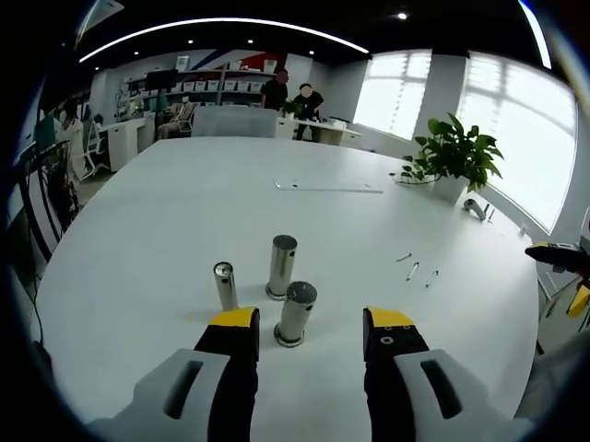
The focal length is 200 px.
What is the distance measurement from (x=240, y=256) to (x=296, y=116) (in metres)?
3.460

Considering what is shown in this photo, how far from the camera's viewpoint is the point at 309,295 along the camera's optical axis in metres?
0.112

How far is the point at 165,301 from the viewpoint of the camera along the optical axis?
5.38 inches

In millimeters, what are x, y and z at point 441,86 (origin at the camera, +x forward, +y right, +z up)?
(1730, 1884, 1965)

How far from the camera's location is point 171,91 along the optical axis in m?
2.983

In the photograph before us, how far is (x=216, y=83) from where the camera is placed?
11.027ft

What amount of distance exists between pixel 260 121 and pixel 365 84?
3778 mm

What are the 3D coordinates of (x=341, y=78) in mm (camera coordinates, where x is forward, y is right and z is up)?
(3964, 872, 3792)

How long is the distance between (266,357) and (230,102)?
5150 mm

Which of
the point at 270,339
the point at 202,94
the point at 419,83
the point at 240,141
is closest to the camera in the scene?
the point at 270,339

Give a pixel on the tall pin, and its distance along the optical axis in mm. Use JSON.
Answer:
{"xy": [281, 265], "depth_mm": 154}

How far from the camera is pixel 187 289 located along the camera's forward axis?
15.6 centimetres

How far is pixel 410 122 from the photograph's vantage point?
2.484 metres

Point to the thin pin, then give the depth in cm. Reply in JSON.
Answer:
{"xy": [226, 284], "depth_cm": 11.7}

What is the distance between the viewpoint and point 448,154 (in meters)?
0.571

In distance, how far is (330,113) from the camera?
4577 mm

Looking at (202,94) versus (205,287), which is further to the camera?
(202,94)

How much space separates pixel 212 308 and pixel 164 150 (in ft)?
2.103

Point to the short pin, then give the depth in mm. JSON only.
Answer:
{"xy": [297, 312], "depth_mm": 113}

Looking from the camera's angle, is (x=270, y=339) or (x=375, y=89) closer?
(x=270, y=339)
